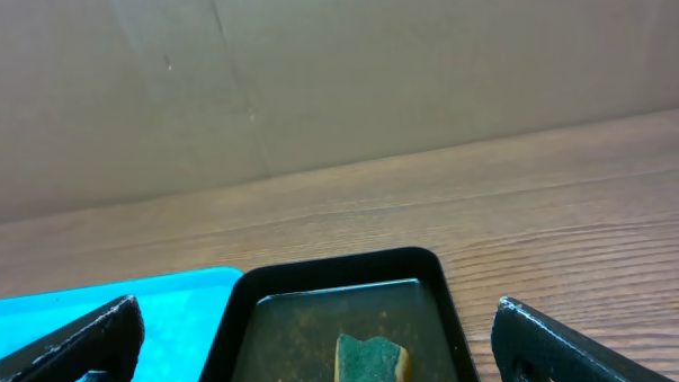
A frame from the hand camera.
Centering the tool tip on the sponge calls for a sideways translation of 0.04m right.
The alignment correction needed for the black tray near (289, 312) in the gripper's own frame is 0.03m left and 0.18m down.
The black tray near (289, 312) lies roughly 0.27m from the fingertips.
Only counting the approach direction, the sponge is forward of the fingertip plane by 0.10m.
